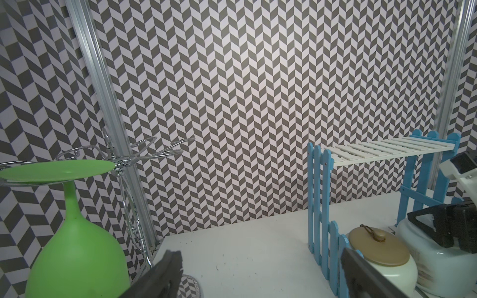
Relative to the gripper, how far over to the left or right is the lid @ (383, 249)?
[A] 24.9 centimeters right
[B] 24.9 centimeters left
[A]
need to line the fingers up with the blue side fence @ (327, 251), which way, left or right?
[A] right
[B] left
[A]
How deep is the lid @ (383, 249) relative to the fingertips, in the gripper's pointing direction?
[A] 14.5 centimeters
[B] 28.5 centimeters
[A]
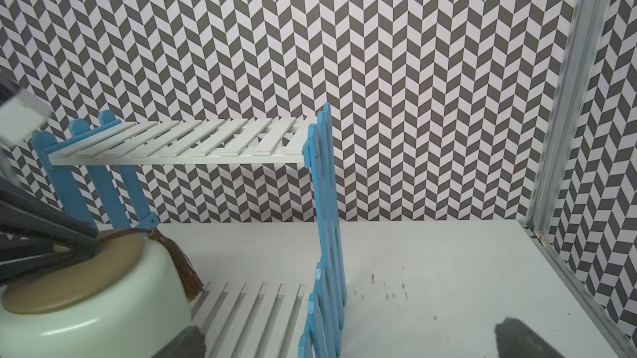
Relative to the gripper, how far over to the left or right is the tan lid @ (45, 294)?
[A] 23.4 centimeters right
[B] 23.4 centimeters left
[B]
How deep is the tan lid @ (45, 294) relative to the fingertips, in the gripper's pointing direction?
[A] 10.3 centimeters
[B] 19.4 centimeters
[A]
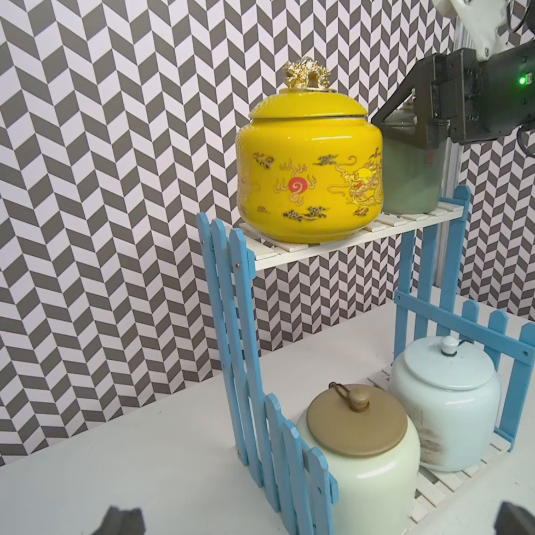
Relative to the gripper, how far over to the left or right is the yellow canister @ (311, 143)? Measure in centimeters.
1.0 centimeters right
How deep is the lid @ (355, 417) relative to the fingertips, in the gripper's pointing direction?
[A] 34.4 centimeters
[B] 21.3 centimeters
[B]
